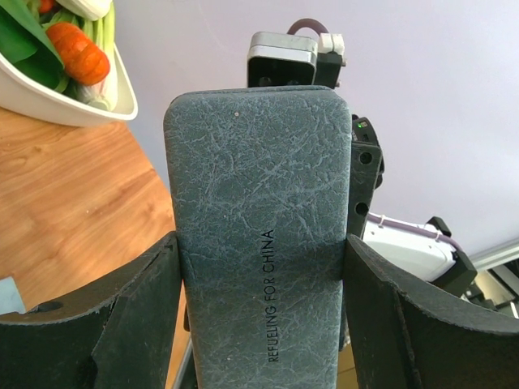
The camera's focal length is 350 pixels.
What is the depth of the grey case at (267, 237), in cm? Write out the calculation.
Actual span ≈ 6.0 cm
Endpoints: (178, 237), (345, 237)
Span in pixels = 345 − 178 = 167 px
Depth = focal length × actual span ÷ span in pixels = 350 × 6.0 ÷ 167 = 12.6 cm
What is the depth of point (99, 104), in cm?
49.6
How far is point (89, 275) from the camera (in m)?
0.448
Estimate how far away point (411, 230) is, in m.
0.433
